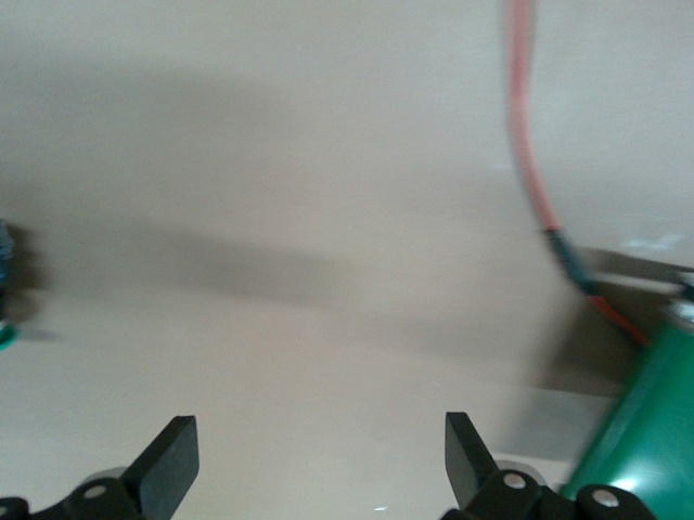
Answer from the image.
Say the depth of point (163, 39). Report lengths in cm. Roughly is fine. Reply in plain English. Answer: Roughly 21 cm.
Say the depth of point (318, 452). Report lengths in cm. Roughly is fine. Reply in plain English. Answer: Roughly 34 cm.
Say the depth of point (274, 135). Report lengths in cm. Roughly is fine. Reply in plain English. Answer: Roughly 24 cm.
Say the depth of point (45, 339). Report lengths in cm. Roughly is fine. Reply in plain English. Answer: Roughly 28 cm.
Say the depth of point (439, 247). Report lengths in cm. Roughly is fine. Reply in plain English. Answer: Roughly 27 cm.
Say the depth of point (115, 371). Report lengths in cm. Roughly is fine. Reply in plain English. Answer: Roughly 29 cm.
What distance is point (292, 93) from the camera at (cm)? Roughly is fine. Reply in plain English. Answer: The camera is 23 cm from point (292, 93).
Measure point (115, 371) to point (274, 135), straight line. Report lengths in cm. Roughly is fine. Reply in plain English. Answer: I get 20 cm.
